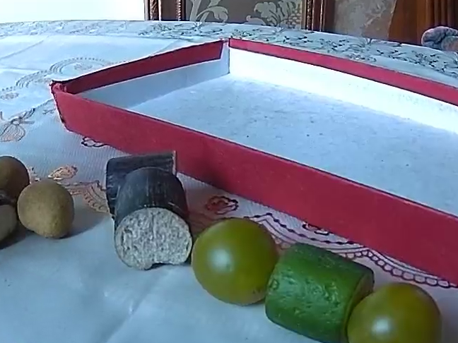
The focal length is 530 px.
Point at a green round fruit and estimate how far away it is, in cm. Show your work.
Location: (232, 253)
Edge pixels: (219, 298), (247, 219)
Size in the image = √((247 - 219)² + (298 - 219)²) = 84 px
Real size ≈ 3.2 cm
Distance from the camera = focal length · real size / size in the image = 530 · 3.2 / 84 = 20.2 cm
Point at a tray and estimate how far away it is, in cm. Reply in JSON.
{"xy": [449, 179], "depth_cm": 30.3}
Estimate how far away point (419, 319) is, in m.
0.16
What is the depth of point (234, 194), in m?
0.28
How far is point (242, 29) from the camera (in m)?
0.68
